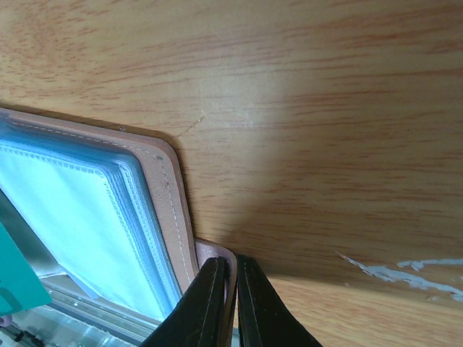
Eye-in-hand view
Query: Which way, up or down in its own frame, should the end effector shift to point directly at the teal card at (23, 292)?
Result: Down.
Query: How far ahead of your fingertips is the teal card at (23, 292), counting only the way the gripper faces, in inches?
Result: 1.0 inches.
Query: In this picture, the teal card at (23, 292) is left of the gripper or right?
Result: Left.
